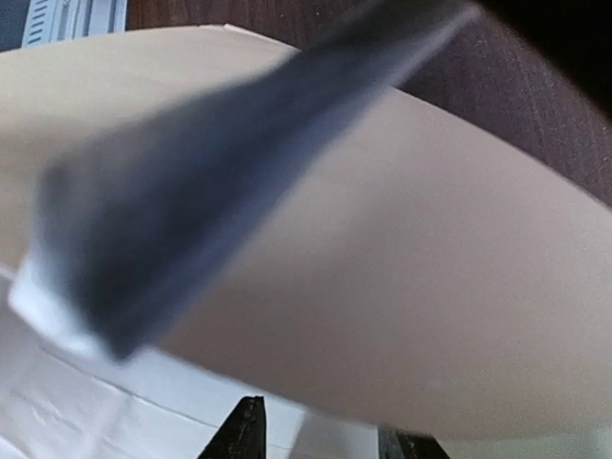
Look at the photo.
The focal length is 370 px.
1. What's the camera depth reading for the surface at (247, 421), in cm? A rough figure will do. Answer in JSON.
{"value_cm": 8}
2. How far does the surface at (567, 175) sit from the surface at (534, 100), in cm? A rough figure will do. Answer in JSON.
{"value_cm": 9}
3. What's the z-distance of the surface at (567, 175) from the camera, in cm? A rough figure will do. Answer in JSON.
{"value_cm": 33}
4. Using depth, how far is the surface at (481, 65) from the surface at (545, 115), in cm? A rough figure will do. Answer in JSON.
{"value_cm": 9}
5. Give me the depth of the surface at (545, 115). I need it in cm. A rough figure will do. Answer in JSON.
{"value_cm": 34}
